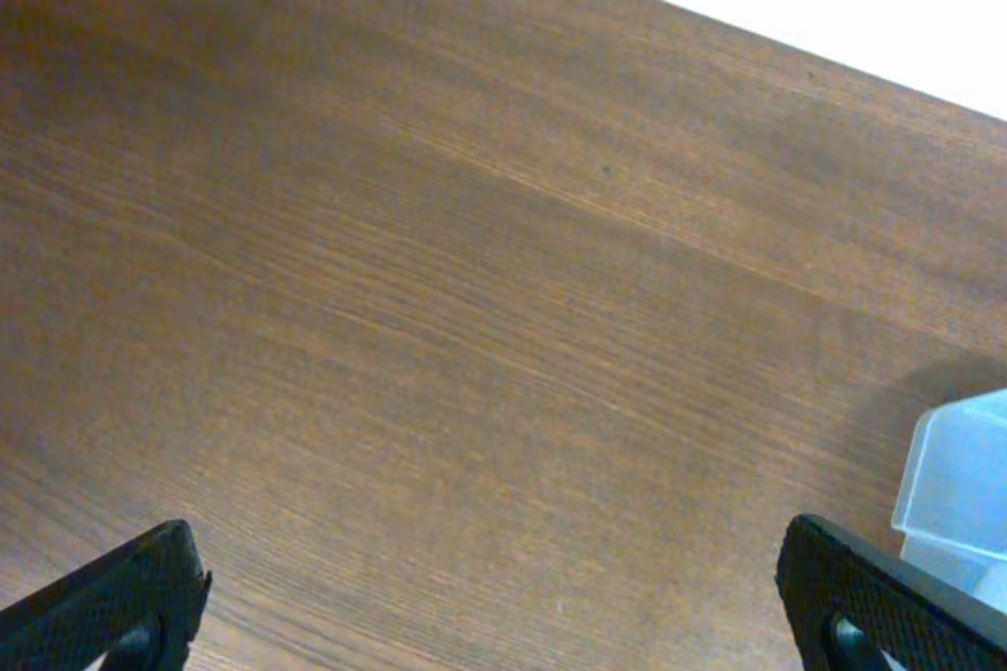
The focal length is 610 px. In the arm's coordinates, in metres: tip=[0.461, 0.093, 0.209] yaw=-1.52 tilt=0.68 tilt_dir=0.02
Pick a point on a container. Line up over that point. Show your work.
Container: pixel (994, 494)
Spot straight below the gripper: (484, 500)
Gap right in the image ~ 0.260 m
Gap up in the image ~ 0.004 m
Image right, in the arm's axes = (cos(yaw), sin(yaw)) = (cos(-1.52), sin(-1.52)) = (0.051, -0.999)
Image up, in the arm's axes = (-sin(yaw), cos(yaw)) = (0.999, 0.051)
Move = gap right * image right + gap up * image up = 0.260 * (0.051, -0.999) + 0.004 * (0.999, 0.051) = (0.017, -0.260) m
New position = tip + move = (0.461, 0.093) + (0.017, -0.260) = (0.478, -0.167) m
Distance to move = sqrt(0.017**2 + (-0.260)**2) = 0.261 m
Lined up before the move (within 0.02 m)? 0.261 >= 0.02, so no
